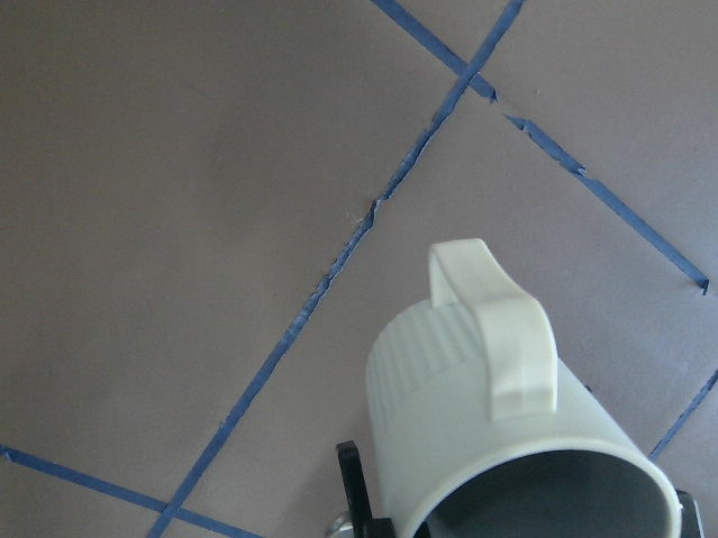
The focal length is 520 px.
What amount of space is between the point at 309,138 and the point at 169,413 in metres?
0.221

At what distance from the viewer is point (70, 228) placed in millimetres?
328

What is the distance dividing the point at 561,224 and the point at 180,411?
1.066 feet

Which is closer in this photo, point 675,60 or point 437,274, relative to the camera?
point 437,274

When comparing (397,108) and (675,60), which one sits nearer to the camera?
(397,108)

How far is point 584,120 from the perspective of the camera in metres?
0.395

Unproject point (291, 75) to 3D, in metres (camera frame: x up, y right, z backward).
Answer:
(0.124, -0.043, -0.335)

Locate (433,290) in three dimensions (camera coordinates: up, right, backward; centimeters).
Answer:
(-0.8, 2.8, -19.5)

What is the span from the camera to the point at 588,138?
400mm

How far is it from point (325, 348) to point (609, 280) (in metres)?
0.249

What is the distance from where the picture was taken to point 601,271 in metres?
0.439

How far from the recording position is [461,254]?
0.613 feet

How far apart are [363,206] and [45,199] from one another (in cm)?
20.2

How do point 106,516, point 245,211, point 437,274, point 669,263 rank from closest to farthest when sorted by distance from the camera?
point 437,274 < point 245,211 < point 106,516 < point 669,263

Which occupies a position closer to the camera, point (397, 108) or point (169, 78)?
point (169, 78)

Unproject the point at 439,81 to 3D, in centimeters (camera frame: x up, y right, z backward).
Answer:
(12.9, 5.5, -35.9)

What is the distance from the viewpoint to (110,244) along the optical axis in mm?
336

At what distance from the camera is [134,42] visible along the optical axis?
1.010 ft

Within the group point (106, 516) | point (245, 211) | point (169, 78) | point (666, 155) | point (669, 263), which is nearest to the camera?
point (169, 78)

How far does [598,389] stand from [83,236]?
0.439 m

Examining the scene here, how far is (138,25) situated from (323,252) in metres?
0.180

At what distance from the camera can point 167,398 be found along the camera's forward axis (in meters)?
0.376

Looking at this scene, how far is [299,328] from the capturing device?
386mm
